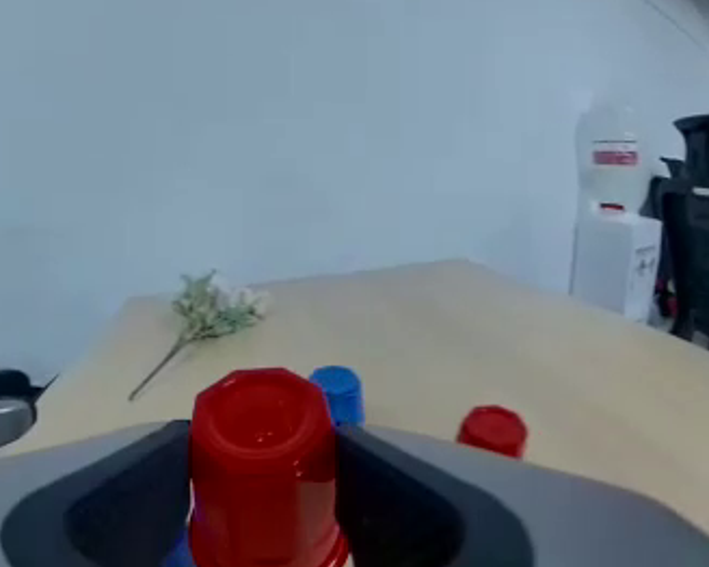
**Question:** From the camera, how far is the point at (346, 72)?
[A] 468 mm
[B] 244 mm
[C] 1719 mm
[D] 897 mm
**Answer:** [D]

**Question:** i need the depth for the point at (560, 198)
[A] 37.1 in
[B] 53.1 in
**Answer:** [B]

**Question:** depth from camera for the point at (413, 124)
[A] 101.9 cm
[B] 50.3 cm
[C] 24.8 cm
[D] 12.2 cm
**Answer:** [A]

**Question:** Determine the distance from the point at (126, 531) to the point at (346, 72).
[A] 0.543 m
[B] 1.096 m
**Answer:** [B]

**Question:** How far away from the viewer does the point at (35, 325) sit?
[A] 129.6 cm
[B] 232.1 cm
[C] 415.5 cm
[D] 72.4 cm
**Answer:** [D]

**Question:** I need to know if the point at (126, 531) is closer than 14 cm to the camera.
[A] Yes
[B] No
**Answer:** [A]

